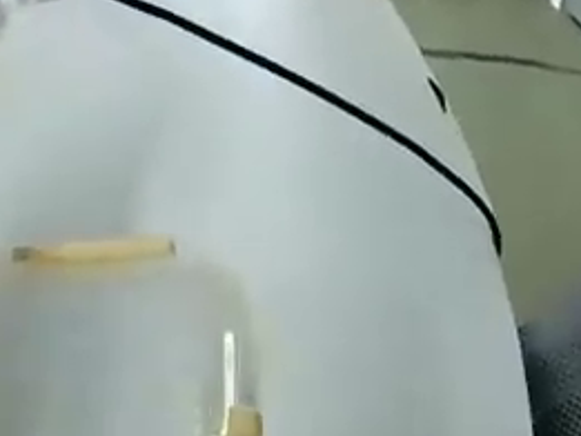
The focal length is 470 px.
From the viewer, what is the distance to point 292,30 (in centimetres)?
40.1

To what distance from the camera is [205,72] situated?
35.7 centimetres

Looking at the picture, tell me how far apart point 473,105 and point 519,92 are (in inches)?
11.54

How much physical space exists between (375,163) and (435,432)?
0.532ft

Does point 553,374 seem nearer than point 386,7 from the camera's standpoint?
Yes

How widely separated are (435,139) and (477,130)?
146.2 centimetres

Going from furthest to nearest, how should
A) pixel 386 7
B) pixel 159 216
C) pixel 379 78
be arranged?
pixel 386 7 > pixel 379 78 > pixel 159 216

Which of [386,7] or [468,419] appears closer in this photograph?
[468,419]

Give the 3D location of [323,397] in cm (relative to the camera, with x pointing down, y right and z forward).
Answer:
(7.7, 1.7, 19.8)

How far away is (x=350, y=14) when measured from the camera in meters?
0.42

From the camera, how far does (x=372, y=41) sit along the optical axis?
389 mm

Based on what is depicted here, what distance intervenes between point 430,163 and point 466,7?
239.5 centimetres

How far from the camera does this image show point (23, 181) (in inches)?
11.28

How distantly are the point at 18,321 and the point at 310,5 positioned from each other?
0.38 metres

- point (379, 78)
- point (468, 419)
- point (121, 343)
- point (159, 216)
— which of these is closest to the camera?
point (468, 419)

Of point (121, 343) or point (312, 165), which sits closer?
point (121, 343)

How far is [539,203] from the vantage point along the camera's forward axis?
1411mm

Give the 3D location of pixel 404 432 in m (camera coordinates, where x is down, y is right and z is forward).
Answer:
(0.090, 0.054, 0.188)

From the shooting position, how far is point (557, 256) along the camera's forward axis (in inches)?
50.65

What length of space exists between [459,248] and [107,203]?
20.7cm

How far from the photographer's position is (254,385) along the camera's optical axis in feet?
0.66

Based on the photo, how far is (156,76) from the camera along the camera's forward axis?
357mm

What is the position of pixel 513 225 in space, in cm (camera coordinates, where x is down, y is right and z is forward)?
(0.3, 70.2, 135.5)
